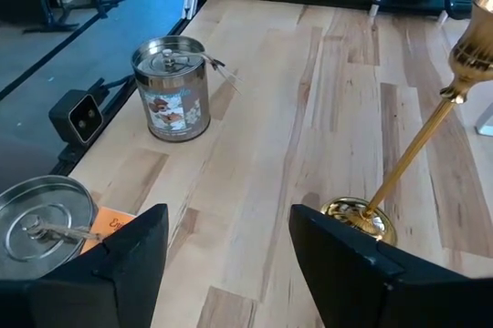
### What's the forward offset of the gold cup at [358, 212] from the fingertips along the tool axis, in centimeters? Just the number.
13.2

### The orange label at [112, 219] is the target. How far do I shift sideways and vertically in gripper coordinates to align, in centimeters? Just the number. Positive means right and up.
-6.8, -3.9

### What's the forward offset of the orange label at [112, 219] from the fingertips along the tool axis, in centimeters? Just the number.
6.0

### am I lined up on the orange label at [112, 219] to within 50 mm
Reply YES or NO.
NO.

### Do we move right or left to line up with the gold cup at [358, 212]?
right

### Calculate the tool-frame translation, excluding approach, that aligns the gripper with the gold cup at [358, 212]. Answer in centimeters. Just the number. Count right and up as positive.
12.3, -7.6

